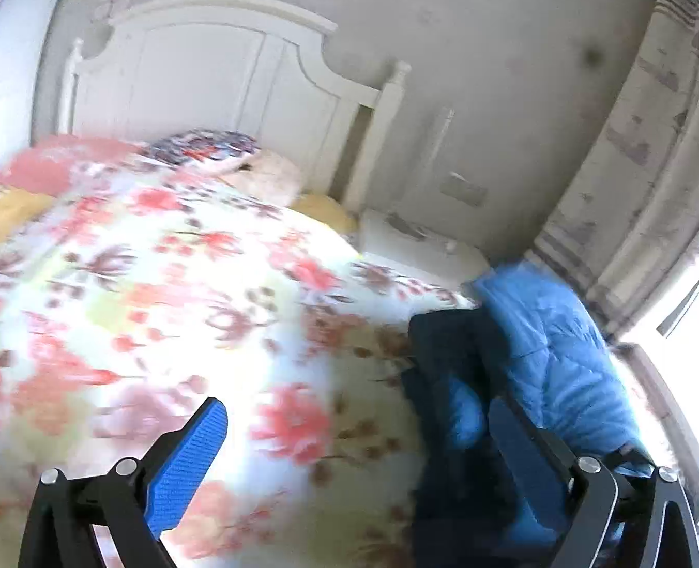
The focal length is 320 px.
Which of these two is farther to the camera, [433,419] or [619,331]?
[619,331]

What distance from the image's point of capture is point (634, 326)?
528mm

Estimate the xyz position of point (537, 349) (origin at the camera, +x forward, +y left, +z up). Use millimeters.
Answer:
(221, -151, -50)

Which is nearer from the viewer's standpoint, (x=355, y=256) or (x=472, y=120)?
(x=355, y=256)

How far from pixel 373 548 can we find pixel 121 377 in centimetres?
21.3

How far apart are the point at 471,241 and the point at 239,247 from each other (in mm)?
1082

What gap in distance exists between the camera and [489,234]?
3.928ft

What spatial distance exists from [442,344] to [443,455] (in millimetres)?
104

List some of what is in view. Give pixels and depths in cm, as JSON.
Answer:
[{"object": "floral bedspread", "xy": [161, 300], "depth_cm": 23.3}, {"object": "blue padded jacket", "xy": [559, 362], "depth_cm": 21.9}]

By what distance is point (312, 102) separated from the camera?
3.116 ft

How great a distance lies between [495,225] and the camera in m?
1.175

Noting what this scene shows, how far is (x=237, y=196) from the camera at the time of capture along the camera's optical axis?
0.425 meters

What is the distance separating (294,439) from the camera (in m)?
0.229

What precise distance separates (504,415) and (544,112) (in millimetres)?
1268

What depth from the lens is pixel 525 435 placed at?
77mm

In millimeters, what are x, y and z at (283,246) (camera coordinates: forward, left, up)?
(398, 83, 48)

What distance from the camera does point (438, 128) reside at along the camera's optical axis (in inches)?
38.38

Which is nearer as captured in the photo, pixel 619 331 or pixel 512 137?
pixel 619 331
